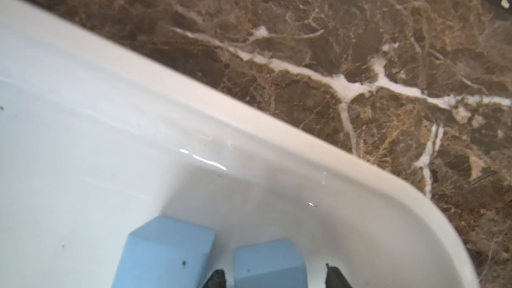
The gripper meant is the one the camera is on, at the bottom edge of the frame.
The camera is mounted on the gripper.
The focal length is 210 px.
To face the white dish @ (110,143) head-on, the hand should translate 8.0 cm to the left and 4.9 cm up.
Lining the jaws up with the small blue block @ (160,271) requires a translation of 4.3 cm to the left and 1.9 cm up.
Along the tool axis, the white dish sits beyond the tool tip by 3.0 cm.
